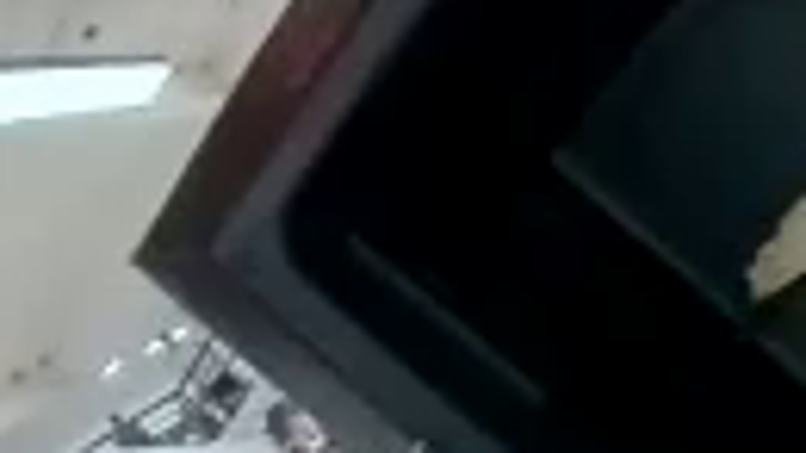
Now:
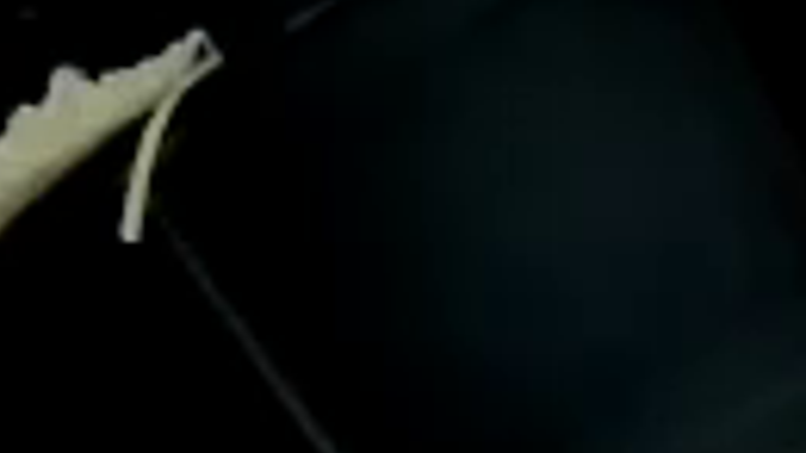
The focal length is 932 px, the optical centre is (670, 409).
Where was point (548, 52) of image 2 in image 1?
out of view
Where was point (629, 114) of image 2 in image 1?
out of view
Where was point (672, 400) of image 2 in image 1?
out of view
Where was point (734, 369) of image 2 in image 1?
out of view
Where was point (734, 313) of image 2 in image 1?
out of view
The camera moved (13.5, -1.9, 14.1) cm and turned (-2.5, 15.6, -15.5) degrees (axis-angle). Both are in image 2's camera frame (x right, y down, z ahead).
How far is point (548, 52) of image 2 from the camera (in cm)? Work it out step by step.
In image 1: out of view, so can't triangulate
Depth by eye ≈ 40.0 cm
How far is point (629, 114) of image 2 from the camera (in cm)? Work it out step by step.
In image 1: out of view, so can't triangulate
Depth by eye ≈ 41.0 cm
